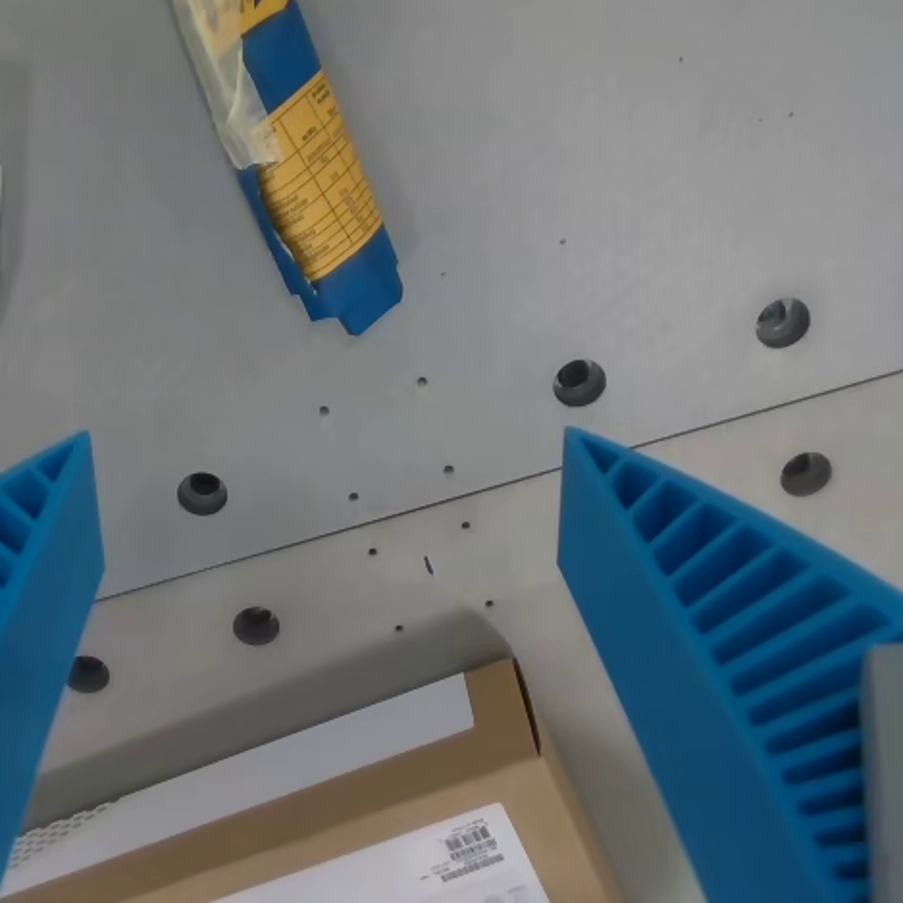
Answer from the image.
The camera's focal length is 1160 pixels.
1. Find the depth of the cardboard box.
About 40.6 cm from the camera.
